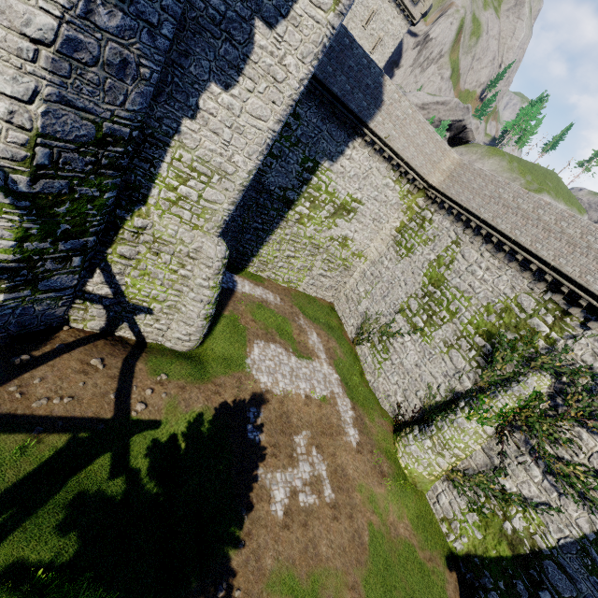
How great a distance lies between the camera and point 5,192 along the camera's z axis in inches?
298

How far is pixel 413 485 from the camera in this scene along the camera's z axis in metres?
16.8

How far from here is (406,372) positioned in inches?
836

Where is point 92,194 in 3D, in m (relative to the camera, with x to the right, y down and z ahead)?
(-6.48, -3.26, 9.36)

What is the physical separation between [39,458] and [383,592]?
14.4 m

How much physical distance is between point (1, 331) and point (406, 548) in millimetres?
20056

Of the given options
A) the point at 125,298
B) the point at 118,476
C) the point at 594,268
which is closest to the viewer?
the point at 118,476

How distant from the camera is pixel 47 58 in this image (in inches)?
249

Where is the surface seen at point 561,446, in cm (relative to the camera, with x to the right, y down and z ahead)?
(1224, 687, 1396)

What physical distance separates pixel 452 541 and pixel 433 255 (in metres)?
17.6

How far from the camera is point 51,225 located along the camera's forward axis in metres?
9.05

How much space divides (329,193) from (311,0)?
1362 centimetres

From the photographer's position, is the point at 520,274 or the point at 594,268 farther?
the point at 520,274

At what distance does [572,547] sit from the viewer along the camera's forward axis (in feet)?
41.9

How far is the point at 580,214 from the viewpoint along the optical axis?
2151 inches

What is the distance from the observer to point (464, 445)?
16.5 metres

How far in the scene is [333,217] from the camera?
24.0 meters

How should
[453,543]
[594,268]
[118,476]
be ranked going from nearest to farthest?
1. [118,476]
2. [594,268]
3. [453,543]

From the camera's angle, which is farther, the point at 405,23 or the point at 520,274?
the point at 405,23

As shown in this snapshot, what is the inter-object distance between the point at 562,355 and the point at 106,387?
67.9 ft

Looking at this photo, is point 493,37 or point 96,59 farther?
point 493,37

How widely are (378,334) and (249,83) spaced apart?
19.2 metres

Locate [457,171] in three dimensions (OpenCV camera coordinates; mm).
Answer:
(11802, -9504, 22281)
